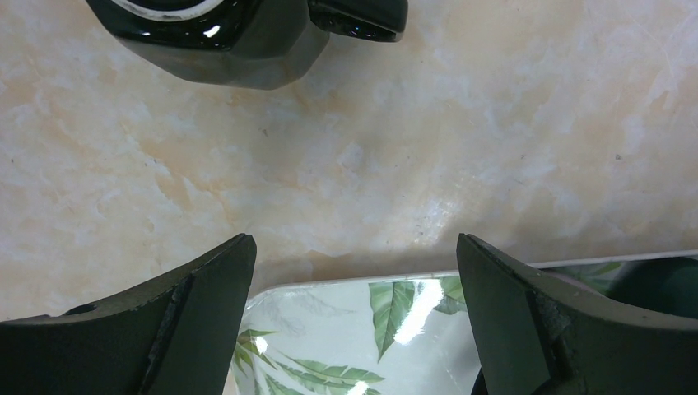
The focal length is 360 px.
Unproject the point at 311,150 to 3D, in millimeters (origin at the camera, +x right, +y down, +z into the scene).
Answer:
(-27, -29, 218)

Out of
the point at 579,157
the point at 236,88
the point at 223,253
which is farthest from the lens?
the point at 579,157

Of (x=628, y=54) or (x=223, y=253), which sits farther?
(x=628, y=54)

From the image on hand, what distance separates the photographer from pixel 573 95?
0.215 meters

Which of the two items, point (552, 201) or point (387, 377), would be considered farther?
point (387, 377)

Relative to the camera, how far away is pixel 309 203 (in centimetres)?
22.8

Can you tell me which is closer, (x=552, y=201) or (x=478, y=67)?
(x=478, y=67)

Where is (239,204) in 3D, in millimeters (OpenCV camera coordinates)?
(-74, 4, 226)

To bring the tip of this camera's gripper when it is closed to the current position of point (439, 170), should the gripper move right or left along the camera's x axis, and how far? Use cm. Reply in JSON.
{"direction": "right", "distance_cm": 5.3}

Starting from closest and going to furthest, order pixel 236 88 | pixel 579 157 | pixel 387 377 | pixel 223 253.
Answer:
pixel 223 253
pixel 236 88
pixel 579 157
pixel 387 377

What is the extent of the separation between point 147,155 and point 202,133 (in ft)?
0.120

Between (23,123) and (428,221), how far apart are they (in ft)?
0.825

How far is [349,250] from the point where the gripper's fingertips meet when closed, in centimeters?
9.1

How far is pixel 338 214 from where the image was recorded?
0.231 meters

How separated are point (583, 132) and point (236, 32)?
21.6 centimetres

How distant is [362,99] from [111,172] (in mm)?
160

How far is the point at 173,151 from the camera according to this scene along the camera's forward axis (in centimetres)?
21.5

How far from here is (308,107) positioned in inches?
8.30

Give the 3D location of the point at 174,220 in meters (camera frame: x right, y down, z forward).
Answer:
(-0.116, 0.015, 0.227)

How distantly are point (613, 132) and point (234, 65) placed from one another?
0.754ft

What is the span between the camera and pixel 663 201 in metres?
0.238

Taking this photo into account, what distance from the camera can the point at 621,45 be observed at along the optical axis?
0.681ft

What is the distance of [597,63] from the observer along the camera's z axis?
210mm

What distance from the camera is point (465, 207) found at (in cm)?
23.4

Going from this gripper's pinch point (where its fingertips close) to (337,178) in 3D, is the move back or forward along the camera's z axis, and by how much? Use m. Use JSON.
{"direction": "forward", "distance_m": 0.075}

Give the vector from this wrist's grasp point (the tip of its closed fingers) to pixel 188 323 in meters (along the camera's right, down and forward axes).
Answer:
(-0.043, 0.013, -0.059)

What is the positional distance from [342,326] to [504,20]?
0.219 meters
